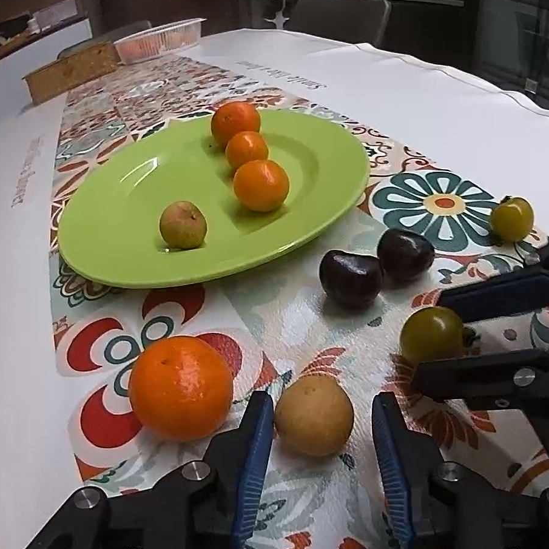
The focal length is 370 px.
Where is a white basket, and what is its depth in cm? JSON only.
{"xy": [149, 44], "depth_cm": 70.9}
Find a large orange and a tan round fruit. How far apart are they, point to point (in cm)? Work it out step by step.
Large orange: pixel (179, 386), depth ≈ 11.7 cm
Tan round fruit: pixel (314, 410), depth ≈ 11.8 cm
Offset across the image ≈ 4.6 cm
Depth offset = 11.8 - 11.7 = 0.1 cm
Straight-line distance = √(offset across the image² + depth offset²) = √(4.6² + 0.1²) = 4.6 cm
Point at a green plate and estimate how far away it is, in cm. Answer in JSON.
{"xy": [108, 238], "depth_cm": 20.2}
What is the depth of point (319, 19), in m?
0.715
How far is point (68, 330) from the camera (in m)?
0.173
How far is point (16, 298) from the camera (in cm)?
19.2
